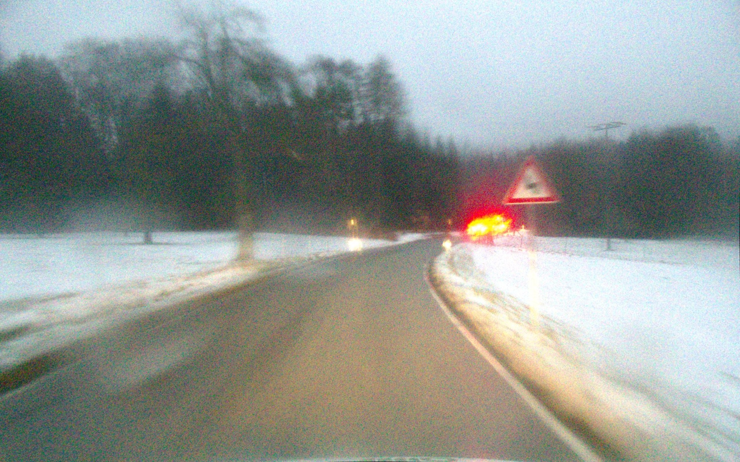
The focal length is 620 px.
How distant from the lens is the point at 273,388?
6.11m

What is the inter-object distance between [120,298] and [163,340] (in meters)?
5.58

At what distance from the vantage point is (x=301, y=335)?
9.18m

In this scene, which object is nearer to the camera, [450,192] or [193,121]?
[450,192]

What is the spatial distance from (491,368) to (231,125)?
946 inches

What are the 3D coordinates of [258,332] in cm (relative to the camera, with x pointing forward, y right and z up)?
(970, -183, -156)

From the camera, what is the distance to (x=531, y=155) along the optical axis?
9.94 metres

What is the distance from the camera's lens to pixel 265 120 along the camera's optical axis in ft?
97.1

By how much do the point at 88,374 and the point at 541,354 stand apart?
18.3 ft

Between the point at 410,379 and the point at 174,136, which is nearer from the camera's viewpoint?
the point at 410,379

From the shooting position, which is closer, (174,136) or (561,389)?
(561,389)

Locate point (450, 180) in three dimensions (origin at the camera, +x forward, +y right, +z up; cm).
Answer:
(1014, 121, 73)

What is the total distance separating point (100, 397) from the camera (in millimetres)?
6033

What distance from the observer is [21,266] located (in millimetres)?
22896

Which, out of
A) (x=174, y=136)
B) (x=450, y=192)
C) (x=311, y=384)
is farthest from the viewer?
(x=174, y=136)

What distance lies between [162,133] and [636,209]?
2300 centimetres

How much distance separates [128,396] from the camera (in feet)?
19.7

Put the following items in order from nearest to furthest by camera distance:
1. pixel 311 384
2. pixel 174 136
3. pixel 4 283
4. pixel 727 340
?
pixel 311 384 → pixel 727 340 → pixel 4 283 → pixel 174 136

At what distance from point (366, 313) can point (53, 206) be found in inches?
3041

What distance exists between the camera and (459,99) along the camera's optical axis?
33.1 feet

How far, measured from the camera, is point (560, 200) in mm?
9827

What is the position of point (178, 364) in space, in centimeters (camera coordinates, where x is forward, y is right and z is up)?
(737, -234, -155)

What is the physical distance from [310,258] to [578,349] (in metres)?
29.3
